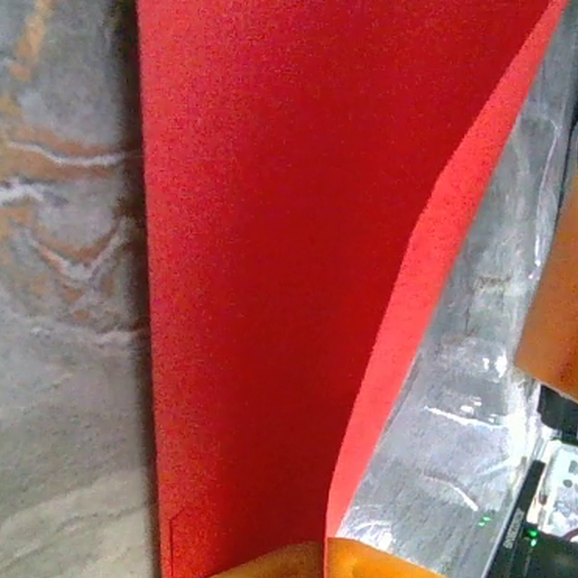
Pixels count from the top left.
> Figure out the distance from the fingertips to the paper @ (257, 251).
It's 5.4 cm.
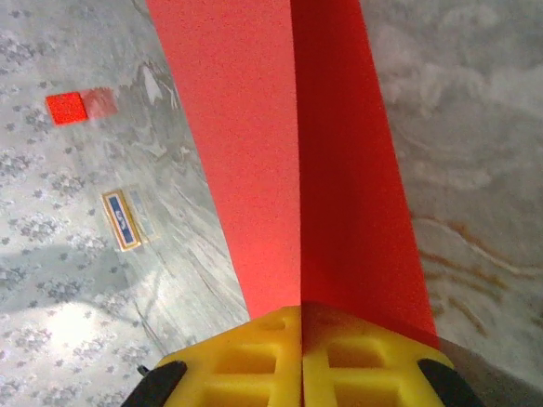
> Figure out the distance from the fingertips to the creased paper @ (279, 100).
It's 5.7 cm.
